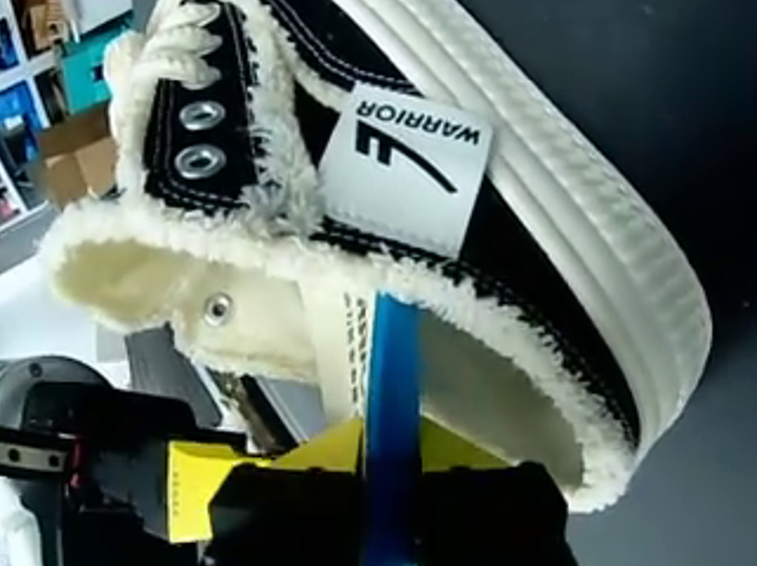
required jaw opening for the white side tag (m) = 0.03
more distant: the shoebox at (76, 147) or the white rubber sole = shoebox
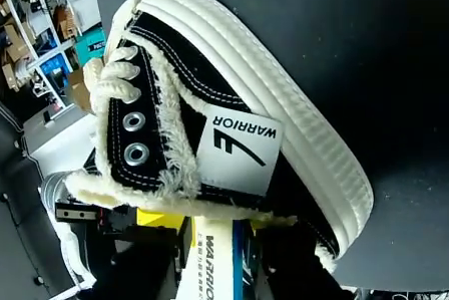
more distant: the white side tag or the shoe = shoe
